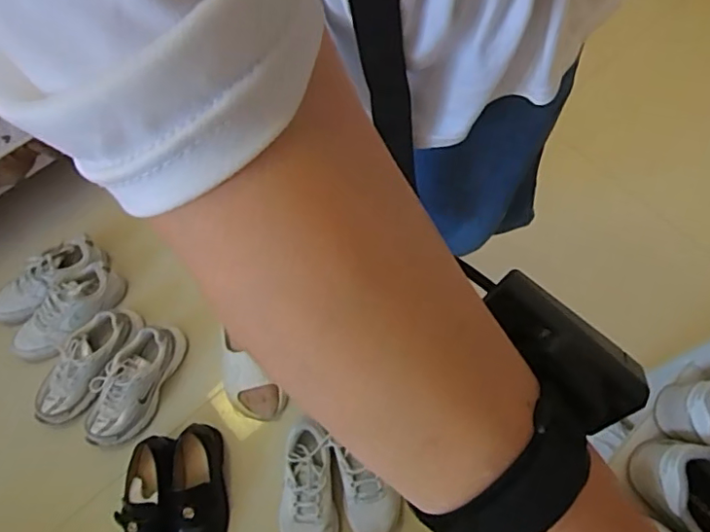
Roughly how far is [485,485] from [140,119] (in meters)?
0.142

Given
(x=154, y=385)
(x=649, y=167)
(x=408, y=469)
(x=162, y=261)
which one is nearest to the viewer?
(x=408, y=469)

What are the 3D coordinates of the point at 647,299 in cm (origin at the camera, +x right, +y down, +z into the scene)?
(62.6, 7.1, 119.5)

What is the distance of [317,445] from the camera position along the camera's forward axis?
97.3 cm

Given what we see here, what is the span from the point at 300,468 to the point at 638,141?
3.442 ft

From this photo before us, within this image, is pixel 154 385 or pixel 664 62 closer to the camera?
pixel 154 385

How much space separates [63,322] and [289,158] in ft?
3.542

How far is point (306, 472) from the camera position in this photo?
940 mm

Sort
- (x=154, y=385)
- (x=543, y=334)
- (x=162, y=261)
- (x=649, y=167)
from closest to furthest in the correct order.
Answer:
(x=543, y=334) → (x=154, y=385) → (x=162, y=261) → (x=649, y=167)

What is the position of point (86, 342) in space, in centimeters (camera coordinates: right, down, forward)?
(-48.3, 13.9, 102.8)

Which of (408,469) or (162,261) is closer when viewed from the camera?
(408,469)

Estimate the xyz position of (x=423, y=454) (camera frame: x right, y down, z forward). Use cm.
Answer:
(2.1, 5.7, 16.9)

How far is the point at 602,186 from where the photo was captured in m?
1.315

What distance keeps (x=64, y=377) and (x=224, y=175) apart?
3.398 ft

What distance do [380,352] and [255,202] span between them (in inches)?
2.07

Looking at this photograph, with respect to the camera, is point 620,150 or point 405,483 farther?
point 620,150

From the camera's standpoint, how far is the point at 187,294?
3.787 ft

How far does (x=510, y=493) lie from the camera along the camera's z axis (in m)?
0.174

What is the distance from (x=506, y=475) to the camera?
174 millimetres

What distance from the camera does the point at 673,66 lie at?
1299mm

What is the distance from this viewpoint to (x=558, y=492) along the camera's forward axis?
177mm

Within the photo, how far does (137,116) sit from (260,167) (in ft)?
0.094

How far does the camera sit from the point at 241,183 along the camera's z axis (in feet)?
0.440
